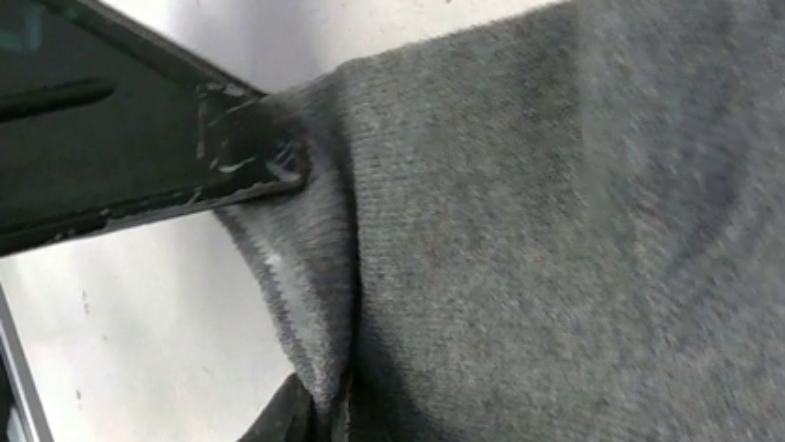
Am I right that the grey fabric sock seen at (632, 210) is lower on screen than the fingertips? No.
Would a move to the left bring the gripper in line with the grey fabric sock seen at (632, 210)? No.
